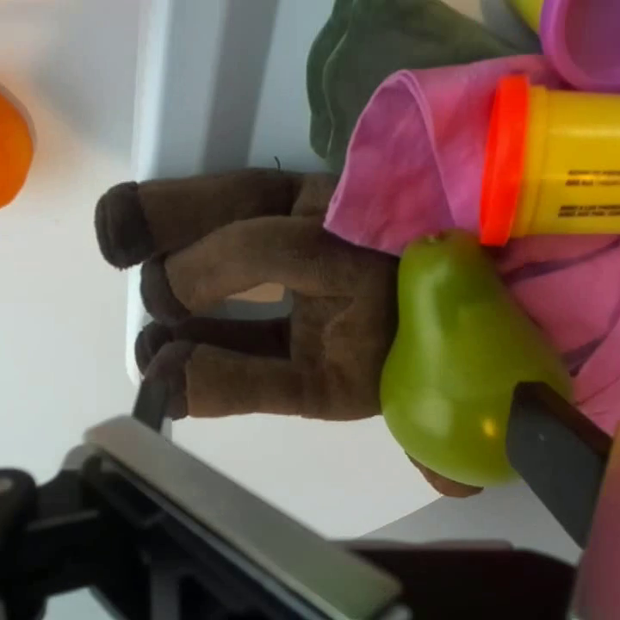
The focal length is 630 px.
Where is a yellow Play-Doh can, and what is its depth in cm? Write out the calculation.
Location: (601, 160)
Edges: (592, 232), (610, 95)
Size in pixels = sqrt((610 - 592)**2 + (232 - 95)**2) = 138 px
True size ~ 3.9 cm
Depth = focal length * true size / size in pixels = 630 * 3.9 / 138 = 17.8 cm
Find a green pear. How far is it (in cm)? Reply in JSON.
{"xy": [471, 345], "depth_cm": 20.7}
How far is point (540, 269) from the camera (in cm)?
21.5
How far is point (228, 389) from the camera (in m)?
0.26
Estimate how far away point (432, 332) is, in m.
0.21
